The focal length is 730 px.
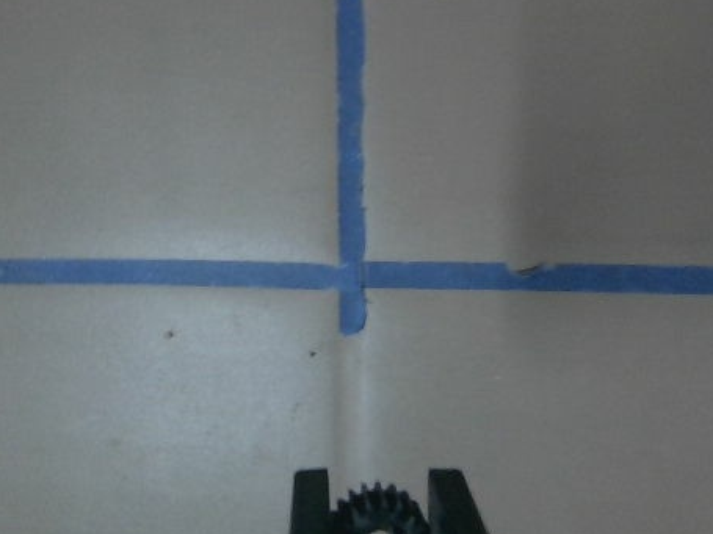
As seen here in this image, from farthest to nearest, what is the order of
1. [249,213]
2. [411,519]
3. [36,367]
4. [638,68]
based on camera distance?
[36,367]
[249,213]
[638,68]
[411,519]

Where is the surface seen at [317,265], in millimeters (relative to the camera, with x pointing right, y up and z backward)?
(-14, 1, -267)

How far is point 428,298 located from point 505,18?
100 mm

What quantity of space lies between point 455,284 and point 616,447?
0.082m

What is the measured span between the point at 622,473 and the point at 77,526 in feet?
0.703

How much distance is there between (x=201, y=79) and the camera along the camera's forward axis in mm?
261

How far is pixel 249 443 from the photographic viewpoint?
0.282 metres

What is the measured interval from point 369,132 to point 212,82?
60 mm

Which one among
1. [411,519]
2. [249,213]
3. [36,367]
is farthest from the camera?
[36,367]

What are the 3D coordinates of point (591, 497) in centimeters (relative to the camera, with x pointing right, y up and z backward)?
(8.5, -8.4, -27.0)

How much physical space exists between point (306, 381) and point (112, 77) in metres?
0.134

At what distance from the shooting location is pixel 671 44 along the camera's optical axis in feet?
0.794

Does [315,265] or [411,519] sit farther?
[315,265]

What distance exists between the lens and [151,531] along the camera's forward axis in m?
0.293

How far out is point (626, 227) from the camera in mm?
253

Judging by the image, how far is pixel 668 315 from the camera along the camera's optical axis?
256mm

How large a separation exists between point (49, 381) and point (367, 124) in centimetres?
16.2

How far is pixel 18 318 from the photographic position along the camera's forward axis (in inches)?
11.19

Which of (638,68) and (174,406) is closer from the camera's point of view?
(638,68)

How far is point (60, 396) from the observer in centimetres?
28.8

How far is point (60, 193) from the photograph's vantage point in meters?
0.274

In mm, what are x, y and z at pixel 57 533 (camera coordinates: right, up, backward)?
(-124, -110, -298)

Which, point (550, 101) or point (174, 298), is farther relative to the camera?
point (174, 298)
